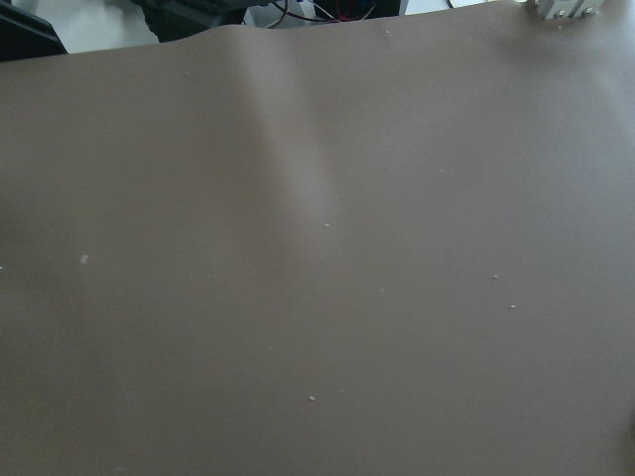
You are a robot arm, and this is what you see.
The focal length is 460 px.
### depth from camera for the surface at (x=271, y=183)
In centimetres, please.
39.2 centimeters

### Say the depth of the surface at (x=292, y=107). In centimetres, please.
42.2 centimeters

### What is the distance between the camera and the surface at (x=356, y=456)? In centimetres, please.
31.8 centimeters

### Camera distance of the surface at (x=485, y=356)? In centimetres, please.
34.9 centimeters

